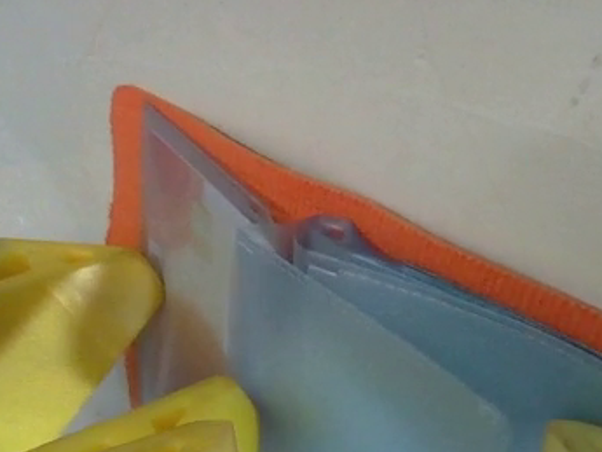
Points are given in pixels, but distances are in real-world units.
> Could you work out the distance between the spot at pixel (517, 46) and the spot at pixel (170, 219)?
I get 91 mm.
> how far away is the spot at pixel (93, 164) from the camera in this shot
Its depth is about 182 mm.
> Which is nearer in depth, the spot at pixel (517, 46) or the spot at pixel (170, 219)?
the spot at pixel (517, 46)
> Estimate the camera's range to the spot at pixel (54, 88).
Close to 186 mm.
